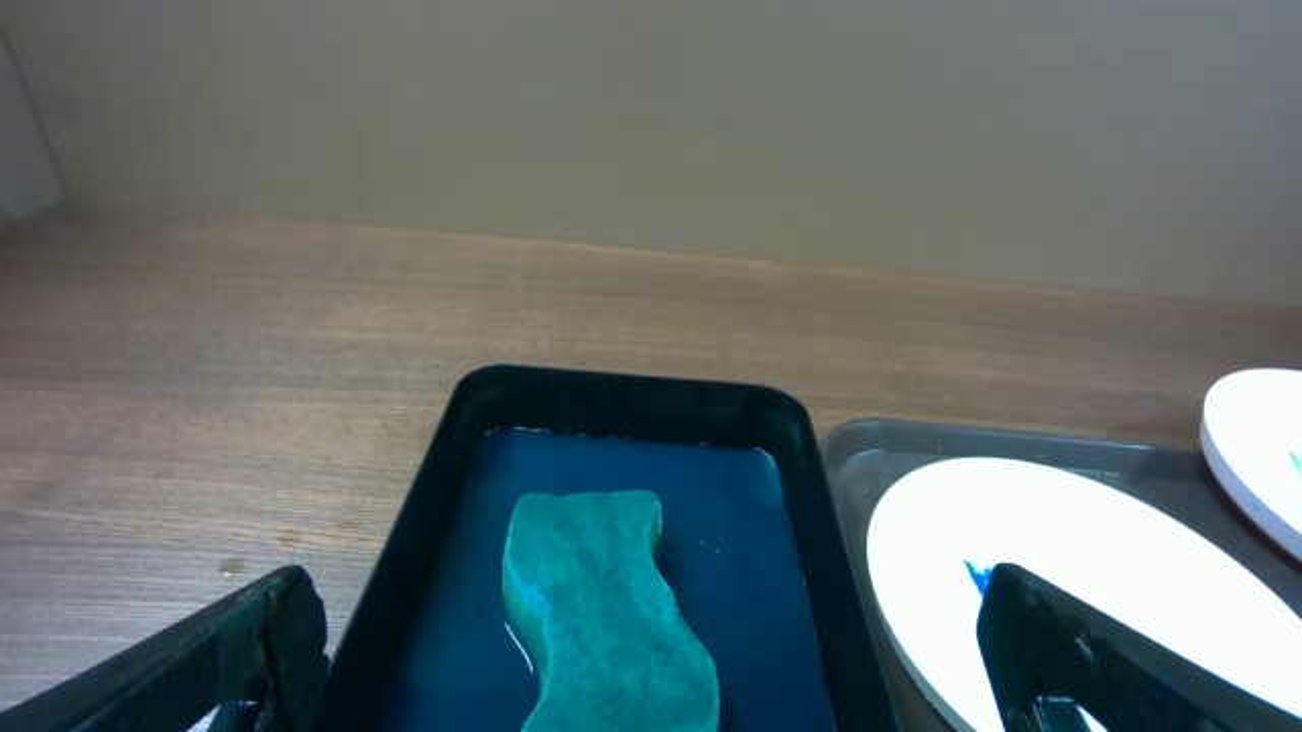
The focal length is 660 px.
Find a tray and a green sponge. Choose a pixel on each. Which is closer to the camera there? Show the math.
Tray: at (544, 430), depth ≈ 37.3 cm
Green sponge: at (617, 651), depth ≈ 23.5 cm
Compare the depths: 23.5 < 37.3
Closer: green sponge
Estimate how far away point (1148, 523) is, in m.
0.327
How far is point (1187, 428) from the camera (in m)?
0.446
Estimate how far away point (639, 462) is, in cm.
36.2
